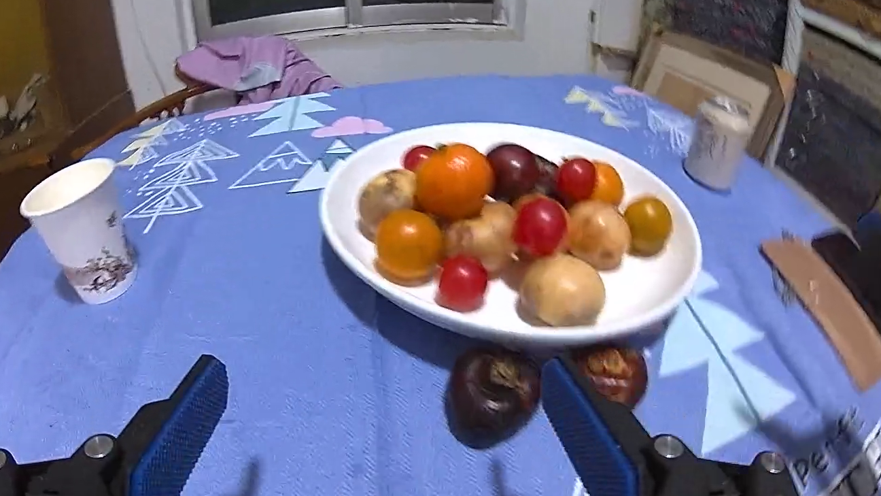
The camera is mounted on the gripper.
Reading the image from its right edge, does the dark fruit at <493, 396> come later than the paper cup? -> No
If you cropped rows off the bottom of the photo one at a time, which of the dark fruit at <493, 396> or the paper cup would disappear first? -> The dark fruit
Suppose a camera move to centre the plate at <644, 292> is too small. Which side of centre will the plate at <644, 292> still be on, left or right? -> Right
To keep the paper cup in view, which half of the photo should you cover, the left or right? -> Right
